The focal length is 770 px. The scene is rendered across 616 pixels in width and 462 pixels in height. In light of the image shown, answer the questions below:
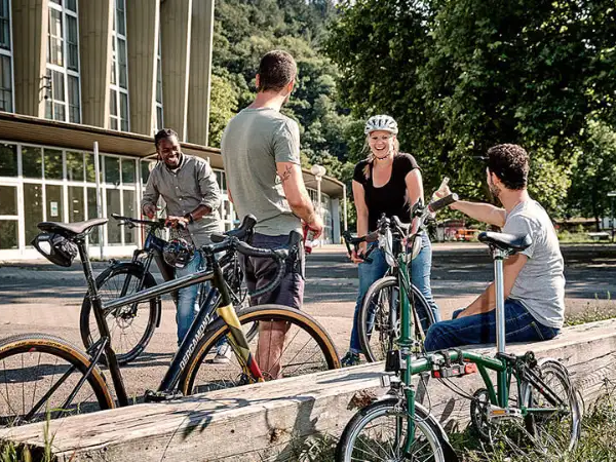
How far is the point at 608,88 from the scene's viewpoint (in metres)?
17.3

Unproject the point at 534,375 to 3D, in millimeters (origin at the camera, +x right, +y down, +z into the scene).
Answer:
(1091, 696, 3749)

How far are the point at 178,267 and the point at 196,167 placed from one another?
4.78 feet

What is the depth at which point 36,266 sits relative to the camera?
22103 millimetres

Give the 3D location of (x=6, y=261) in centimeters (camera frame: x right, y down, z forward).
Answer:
(-1023, 103, 2574)

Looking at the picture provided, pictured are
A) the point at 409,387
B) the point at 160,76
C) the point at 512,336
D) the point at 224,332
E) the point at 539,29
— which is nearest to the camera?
the point at 409,387

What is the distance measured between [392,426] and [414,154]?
20874mm

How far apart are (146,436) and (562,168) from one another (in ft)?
85.2

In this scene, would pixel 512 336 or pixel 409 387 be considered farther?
pixel 512 336

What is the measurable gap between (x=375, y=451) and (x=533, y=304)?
1.67 m

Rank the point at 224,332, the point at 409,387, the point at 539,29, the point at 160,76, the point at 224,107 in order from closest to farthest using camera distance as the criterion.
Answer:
the point at 409,387 → the point at 224,332 → the point at 539,29 → the point at 160,76 → the point at 224,107

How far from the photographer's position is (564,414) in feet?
12.5

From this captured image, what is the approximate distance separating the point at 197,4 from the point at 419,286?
37.9 meters

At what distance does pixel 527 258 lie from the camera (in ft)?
13.5

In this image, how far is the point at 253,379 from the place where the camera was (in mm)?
3774

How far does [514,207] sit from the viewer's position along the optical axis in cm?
427

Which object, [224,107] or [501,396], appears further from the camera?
[224,107]

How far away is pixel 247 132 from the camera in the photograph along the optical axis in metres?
4.06

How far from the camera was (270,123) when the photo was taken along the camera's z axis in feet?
13.1

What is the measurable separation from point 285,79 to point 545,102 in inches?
584

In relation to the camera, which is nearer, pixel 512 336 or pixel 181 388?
pixel 181 388

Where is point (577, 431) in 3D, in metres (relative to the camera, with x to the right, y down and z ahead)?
(1.34, 1.00, 3.87)

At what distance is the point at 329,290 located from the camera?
13053 mm
